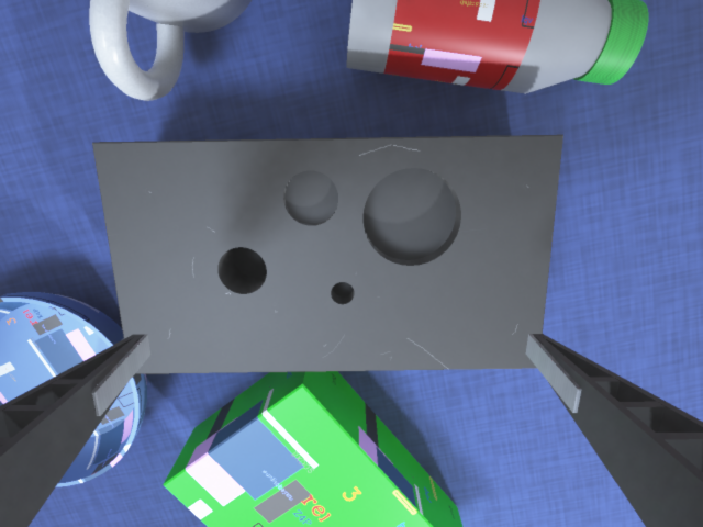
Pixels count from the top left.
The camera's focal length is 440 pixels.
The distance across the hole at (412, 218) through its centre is 4cm.
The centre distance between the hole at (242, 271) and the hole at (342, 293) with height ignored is 4cm.
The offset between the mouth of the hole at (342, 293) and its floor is 1cm.
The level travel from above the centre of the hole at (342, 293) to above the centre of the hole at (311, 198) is 4cm.
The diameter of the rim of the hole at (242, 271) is 2cm.
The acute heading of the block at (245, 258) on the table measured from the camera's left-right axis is 1 degree.
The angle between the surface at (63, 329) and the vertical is 90 degrees.
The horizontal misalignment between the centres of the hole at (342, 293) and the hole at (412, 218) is 4cm.
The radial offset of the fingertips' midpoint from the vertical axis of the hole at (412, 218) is 4cm.
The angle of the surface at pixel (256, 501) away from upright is 90 degrees.
